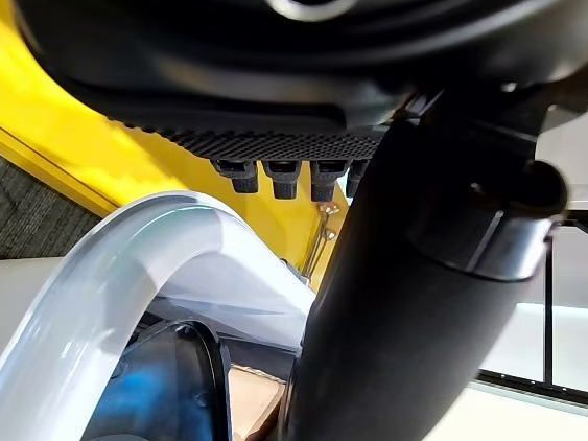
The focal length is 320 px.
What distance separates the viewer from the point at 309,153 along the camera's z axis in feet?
0.296

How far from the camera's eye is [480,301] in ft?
0.206

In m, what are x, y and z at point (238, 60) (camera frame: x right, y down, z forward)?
(-0.010, -0.028, 0.056)

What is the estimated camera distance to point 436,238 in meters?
0.059

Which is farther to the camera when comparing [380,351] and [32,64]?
[32,64]

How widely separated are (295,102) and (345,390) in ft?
0.234

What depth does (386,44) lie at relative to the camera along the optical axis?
0.171ft

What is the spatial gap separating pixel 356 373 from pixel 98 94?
0.084m

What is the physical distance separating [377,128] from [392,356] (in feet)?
0.172

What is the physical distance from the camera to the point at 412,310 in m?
0.067

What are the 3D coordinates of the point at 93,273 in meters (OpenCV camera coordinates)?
(-0.075, 0.020, 0.121)

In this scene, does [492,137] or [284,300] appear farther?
[284,300]

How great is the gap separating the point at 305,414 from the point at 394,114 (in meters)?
0.085

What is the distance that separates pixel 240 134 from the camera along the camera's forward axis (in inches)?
2.99

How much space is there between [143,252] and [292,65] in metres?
0.106

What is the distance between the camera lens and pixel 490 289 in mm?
61

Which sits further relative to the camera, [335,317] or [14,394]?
[14,394]

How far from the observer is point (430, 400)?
7.7 cm

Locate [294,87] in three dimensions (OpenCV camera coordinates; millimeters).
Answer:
(0, -25, 60)

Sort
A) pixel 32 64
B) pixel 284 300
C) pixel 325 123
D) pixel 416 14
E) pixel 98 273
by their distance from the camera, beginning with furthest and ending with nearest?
pixel 32 64 > pixel 284 300 > pixel 98 273 > pixel 325 123 > pixel 416 14

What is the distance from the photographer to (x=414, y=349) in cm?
7.1

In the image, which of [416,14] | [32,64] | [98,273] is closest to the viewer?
[416,14]
